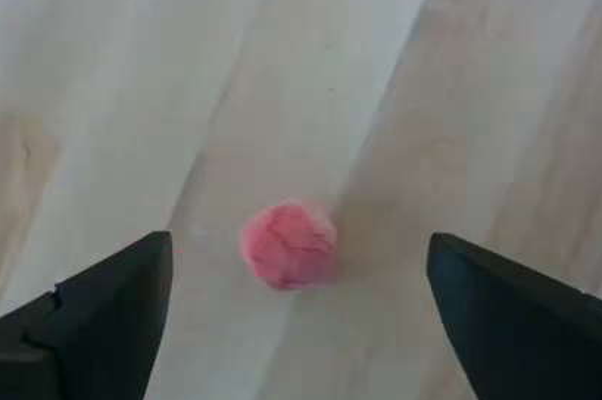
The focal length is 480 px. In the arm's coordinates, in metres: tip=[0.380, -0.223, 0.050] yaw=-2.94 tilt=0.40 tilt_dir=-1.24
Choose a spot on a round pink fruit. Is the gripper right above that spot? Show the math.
Round pink fruit: pixel (289, 243)
Spot straight below the gripper: (299, 239)
Offset right in the image ≈ -0.002 m
Offset up in the image ≈ -0.002 m
Image right, in the arm's axes = (cos(yaw), sin(yaw)) = (cos(-2.94), sin(-2.94)) = (-0.980, -0.200)
Image up, in the arm's axes = (-sin(yaw), cos(yaw)) = (0.200, -0.980)
Move = offset right × image right + offset up × image up = -0.002 × (-0.980, -0.200) + (-0.002) × (0.200, -0.980) = (0.002, 0.002) m
New position = tip + move = (0.380, -0.223) + (0.002, 0.002) = (0.382, -0.221) m
Length of the move = √(0.002² + 0.002²) = 0.003 m
Lined up (within 0.02 m)? 0.003 < 0.02, so yes
